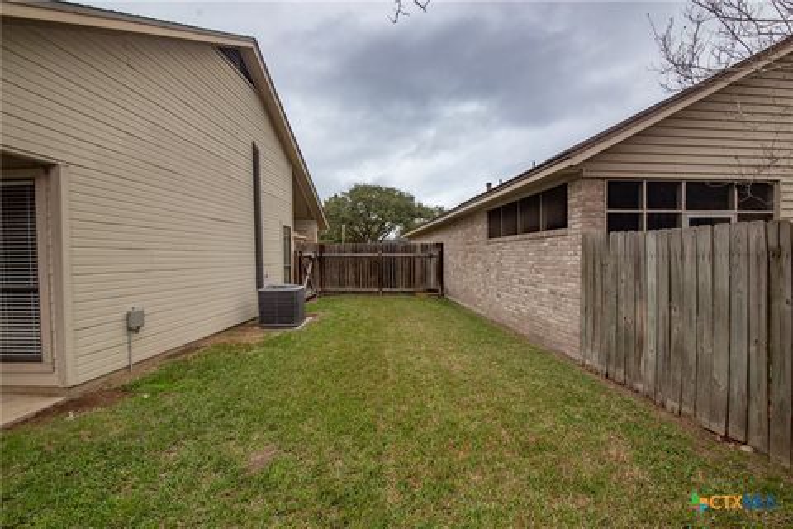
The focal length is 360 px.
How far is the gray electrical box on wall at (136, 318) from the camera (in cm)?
495.7
